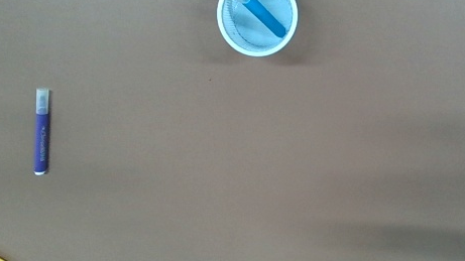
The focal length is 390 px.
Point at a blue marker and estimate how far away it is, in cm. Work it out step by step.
Position in the image: (41, 131)
Endpoints: (40, 174), (43, 89)
Size in the image = sqrt((43 - 40)**2 + (174 - 89)**2) = 85 px
Physical size ~ 13.0 cm
Distance from the camera = focal length * physical size / size in the image = 390 * 13.0 / 85 = 59.6 cm
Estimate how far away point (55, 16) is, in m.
0.530
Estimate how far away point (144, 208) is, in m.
0.605
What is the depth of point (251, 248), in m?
0.621
